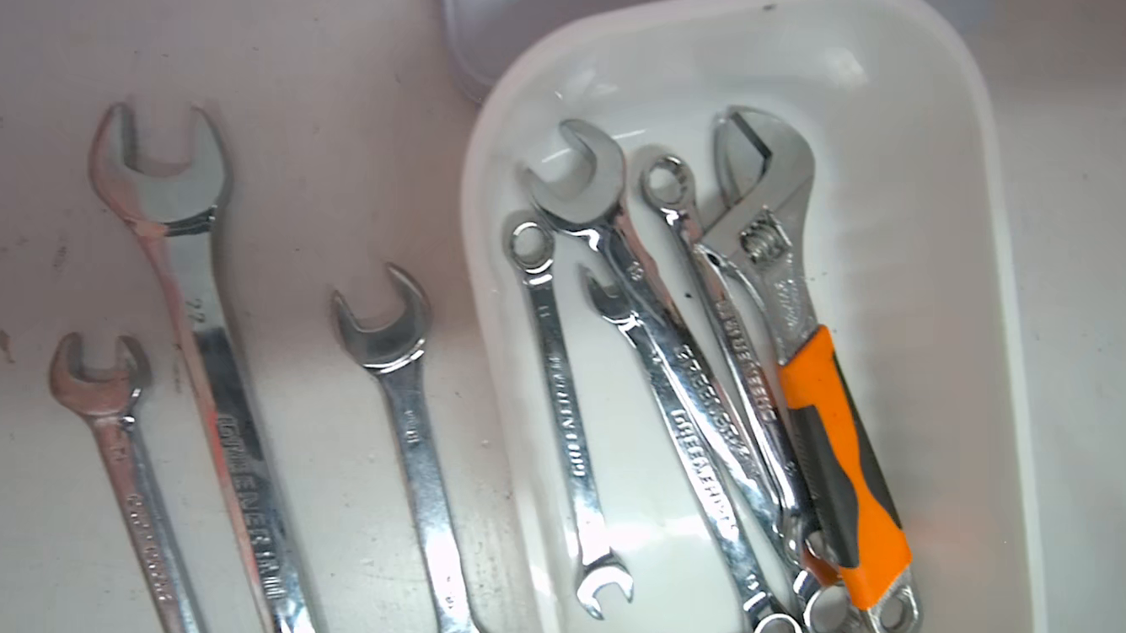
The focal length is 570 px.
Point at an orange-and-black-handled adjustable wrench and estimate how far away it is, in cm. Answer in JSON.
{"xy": [750, 243], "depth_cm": 22.0}
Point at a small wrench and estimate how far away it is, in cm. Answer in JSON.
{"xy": [531, 243], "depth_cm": 21.8}
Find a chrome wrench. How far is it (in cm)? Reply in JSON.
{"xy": [166, 207], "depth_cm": 19.7}
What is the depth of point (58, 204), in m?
0.196
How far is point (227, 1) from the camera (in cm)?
19.8
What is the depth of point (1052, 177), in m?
0.245
